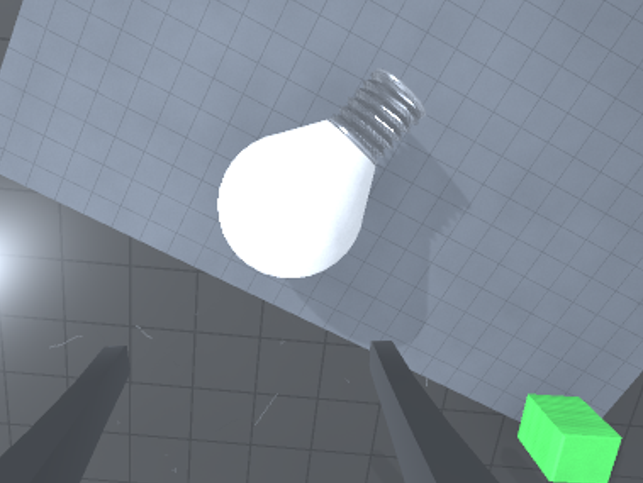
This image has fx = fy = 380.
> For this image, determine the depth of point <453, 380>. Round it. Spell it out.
twenty-two centimetres
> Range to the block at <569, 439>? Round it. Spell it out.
twenty centimetres
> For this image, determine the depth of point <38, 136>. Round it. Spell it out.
fifteen centimetres
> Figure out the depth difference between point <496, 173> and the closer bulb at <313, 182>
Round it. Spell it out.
six centimetres
